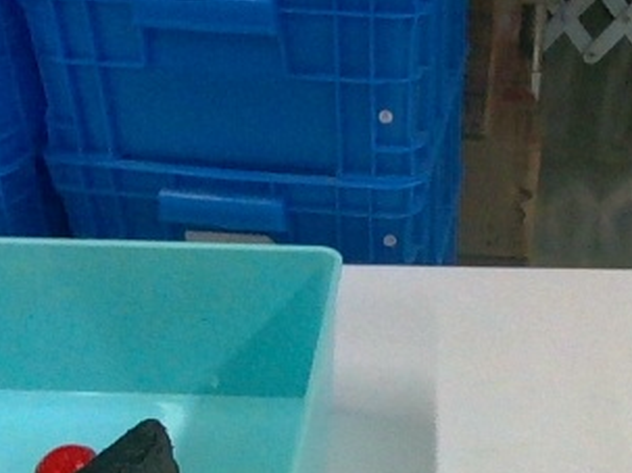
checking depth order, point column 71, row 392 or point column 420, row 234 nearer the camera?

point column 71, row 392

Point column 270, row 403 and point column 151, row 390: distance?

7.0 cm

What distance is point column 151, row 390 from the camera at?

50.3 cm

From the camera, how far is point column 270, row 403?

48.9 cm

